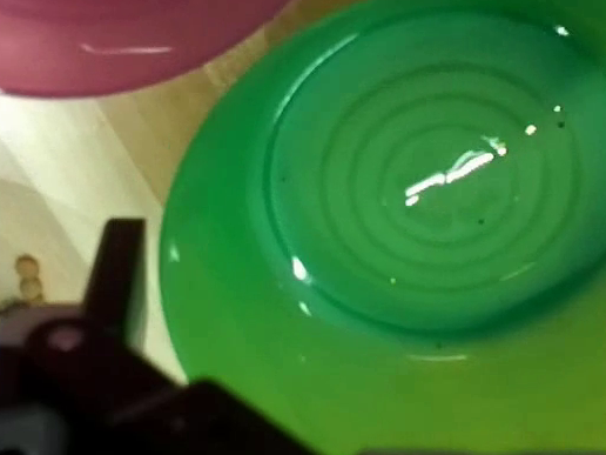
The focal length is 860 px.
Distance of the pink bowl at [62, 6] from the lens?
Approx. 6.6 in

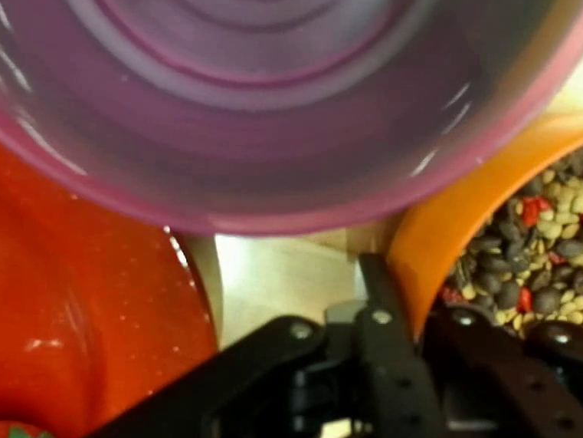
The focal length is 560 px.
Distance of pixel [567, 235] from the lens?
Approx. 7.2 in

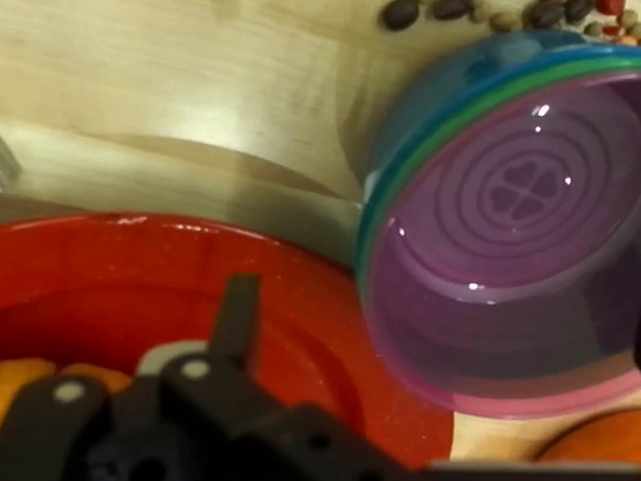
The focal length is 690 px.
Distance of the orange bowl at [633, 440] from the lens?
Approx. 12.5 in

